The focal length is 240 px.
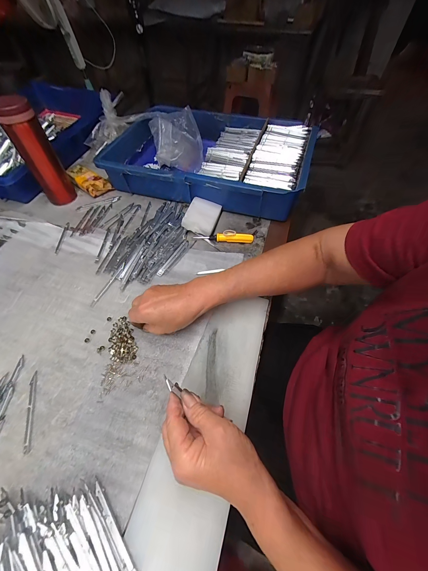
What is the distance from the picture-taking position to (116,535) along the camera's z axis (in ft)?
0.764

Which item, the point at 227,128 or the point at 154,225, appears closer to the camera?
the point at 154,225

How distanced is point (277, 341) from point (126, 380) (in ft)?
0.885

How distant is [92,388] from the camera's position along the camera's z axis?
0.317m

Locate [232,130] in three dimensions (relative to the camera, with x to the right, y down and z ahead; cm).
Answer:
(4.5, -37.7, 58.2)

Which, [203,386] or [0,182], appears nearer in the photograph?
[203,386]

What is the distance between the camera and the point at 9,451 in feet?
0.919

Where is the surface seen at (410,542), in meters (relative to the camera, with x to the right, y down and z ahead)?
(0.132, 0.173, 0.161)

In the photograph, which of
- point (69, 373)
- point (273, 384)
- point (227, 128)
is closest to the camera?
point (69, 373)

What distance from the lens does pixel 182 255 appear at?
1.439 feet

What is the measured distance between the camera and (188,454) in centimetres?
20.1

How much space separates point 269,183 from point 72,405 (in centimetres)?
46.9

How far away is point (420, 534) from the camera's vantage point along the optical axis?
159 mm

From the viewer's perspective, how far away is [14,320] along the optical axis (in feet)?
1.216

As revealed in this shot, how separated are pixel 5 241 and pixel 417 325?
2.098ft

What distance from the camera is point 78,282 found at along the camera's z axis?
0.412 m

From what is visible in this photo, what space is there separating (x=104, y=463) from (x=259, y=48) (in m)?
1.787

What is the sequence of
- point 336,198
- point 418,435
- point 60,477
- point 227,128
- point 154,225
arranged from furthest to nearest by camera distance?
1. point 336,198
2. point 227,128
3. point 154,225
4. point 60,477
5. point 418,435

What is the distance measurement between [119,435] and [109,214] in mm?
410

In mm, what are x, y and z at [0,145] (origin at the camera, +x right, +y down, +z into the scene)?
(-445, -292, 498)

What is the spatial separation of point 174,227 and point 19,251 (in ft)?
0.958

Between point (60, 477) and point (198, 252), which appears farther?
point (198, 252)

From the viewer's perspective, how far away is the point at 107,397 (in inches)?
12.27
